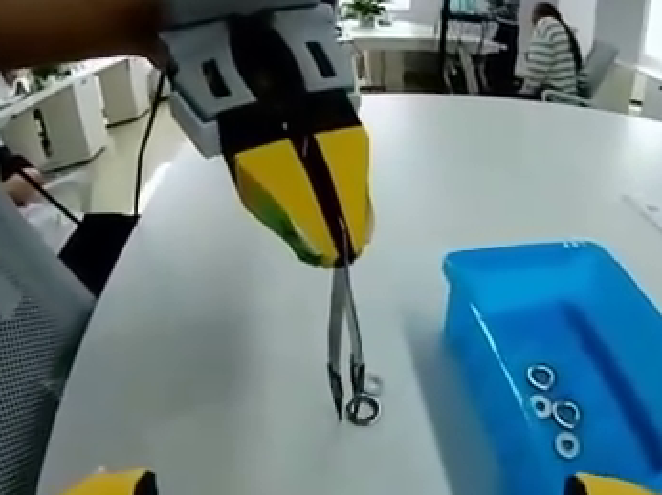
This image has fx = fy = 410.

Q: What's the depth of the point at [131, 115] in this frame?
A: ~3.626 metres
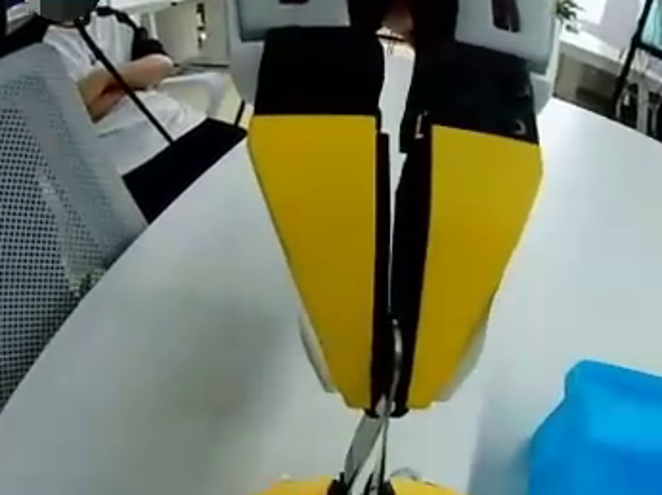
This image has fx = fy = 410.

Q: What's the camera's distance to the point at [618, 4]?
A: ~2.547 metres
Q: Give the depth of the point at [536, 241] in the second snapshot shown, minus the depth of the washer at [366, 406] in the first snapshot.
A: 0.068 metres
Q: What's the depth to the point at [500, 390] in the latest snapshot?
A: ~0.180 metres
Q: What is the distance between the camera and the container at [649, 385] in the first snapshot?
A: ~0.176 metres
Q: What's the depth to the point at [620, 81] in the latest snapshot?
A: ~1.375 metres
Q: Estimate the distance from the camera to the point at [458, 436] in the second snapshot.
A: ~0.162 metres
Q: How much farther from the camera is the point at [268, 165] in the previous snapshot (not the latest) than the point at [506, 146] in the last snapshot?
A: 0.072 metres
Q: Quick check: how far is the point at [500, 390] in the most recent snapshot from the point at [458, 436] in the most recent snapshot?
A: ~0.036 metres
